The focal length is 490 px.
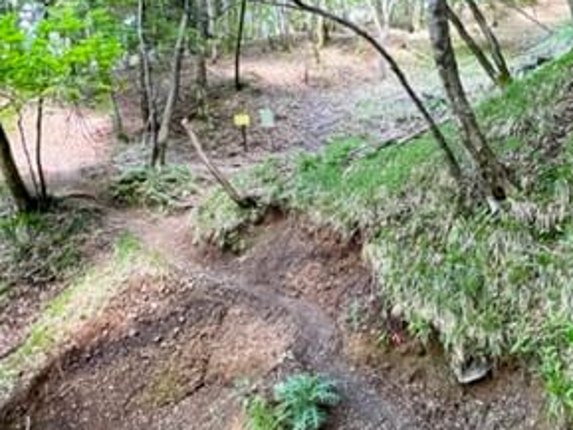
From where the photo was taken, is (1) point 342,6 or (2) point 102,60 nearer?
(2) point 102,60

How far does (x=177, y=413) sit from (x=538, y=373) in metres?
3.83

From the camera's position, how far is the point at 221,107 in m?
14.6

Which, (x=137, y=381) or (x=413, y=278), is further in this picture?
(x=137, y=381)

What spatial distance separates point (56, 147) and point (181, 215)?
5.96 m

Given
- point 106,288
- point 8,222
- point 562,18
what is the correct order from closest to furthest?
point 106,288 < point 8,222 < point 562,18

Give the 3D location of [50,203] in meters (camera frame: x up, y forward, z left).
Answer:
(0.19, 8.96, 4.14)

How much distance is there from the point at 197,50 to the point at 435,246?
34.4 feet

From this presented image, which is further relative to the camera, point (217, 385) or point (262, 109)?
point (262, 109)

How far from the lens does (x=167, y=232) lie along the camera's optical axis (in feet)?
27.8

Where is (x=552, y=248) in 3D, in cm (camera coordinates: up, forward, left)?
(-29, 395, -226)

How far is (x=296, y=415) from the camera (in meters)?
4.24

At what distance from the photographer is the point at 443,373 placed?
13.7 feet

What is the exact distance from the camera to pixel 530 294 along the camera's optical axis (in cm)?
380

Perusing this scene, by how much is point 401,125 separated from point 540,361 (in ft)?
24.2

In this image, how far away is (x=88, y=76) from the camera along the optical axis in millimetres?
8416

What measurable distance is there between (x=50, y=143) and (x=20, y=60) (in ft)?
24.2

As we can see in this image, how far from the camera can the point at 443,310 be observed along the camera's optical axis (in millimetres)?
4229

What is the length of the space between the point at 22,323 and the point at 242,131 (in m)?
7.47

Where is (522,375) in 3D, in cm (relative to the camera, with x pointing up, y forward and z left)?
(-126, 364, -186)

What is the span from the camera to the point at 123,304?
6.61 m

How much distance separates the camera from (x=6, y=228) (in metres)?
8.39

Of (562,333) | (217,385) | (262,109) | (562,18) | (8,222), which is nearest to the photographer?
(562,333)
